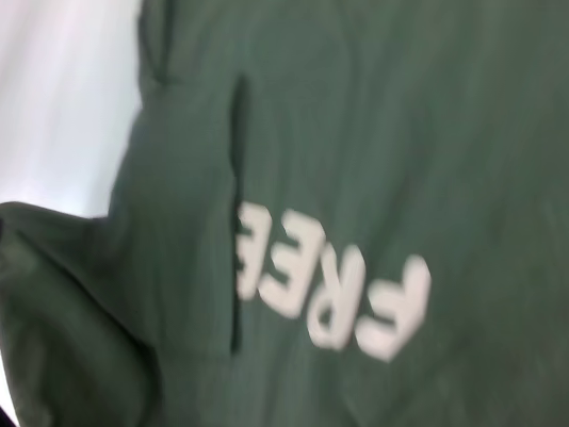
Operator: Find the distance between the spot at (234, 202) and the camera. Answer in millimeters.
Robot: about 420 millimeters
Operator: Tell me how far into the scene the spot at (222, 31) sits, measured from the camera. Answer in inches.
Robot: about 18.5 inches
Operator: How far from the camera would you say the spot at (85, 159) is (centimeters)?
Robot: about 59.2 centimeters
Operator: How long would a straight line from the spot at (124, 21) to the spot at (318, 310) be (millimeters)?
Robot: about 376 millimeters
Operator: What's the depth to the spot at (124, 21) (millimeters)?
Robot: about 598 millimeters
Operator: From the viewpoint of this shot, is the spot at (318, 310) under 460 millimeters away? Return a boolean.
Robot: true
